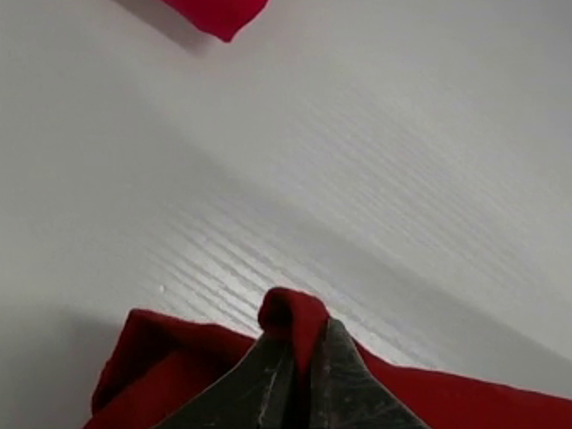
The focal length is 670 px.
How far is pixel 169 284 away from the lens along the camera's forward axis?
0.829ft

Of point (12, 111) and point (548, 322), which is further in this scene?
point (548, 322)

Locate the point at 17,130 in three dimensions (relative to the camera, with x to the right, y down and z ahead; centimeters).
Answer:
(-9.3, -2.9, 24.2)

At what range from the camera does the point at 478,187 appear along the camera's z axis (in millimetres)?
317

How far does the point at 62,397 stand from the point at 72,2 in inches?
5.65

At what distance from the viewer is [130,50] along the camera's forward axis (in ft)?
0.86

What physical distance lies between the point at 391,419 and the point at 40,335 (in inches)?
7.01

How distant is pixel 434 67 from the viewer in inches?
12.55

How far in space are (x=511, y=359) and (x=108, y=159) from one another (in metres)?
0.20

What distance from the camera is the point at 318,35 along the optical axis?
0.975 ft

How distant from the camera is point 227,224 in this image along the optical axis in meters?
0.27

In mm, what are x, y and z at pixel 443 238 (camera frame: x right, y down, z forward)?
(73, 11, 304)

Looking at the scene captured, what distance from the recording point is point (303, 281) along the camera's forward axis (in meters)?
0.27

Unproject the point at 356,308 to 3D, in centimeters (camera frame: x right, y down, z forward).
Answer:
(3.0, 4.0, 28.1)

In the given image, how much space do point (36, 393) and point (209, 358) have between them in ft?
0.20

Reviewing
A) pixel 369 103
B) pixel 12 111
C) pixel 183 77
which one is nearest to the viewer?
pixel 12 111

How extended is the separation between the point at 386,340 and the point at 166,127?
4.99 inches

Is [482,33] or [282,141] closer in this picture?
[282,141]

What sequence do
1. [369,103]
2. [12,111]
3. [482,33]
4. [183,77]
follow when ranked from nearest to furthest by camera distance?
[12,111]
[183,77]
[369,103]
[482,33]

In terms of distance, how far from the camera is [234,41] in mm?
281

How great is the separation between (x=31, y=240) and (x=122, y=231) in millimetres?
31

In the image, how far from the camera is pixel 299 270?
0.27 meters

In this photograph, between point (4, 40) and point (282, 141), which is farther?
point (282, 141)
